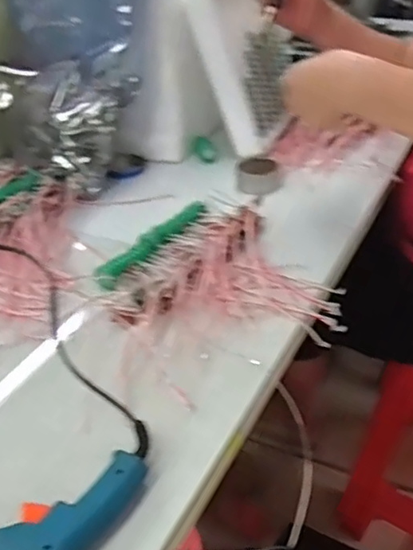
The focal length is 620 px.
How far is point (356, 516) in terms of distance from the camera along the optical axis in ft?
3.963

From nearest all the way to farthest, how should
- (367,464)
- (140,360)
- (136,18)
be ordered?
(140,360) → (136,18) → (367,464)

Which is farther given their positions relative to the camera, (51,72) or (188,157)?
(188,157)

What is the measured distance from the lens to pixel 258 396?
55.5cm

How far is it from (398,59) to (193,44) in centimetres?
36.5

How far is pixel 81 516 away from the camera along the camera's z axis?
0.424 m

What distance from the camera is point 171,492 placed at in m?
0.459

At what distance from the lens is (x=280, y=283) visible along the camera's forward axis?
27.11 inches

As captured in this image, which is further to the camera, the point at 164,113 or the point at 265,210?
the point at 164,113

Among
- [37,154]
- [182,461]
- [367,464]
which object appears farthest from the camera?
[367,464]

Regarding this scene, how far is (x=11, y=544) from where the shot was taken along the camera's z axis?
1.318ft

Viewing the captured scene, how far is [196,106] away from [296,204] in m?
0.237

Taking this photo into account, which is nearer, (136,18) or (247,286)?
(247,286)

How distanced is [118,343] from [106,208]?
12.58 inches

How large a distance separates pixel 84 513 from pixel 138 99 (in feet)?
2.068

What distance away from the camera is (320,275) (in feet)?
2.370

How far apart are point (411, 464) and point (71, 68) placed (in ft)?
3.507

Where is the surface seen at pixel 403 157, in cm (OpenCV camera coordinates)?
(29.9, -17.4, 96.2)

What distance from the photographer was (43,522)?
415 mm

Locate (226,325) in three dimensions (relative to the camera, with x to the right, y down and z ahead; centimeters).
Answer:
(2.1, 5.2, 62.1)

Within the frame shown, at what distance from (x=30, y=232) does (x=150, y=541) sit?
1.558 ft

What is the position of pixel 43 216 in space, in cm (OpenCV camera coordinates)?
(-21.0, -7.3, 80.9)

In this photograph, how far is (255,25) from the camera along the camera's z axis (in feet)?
3.329
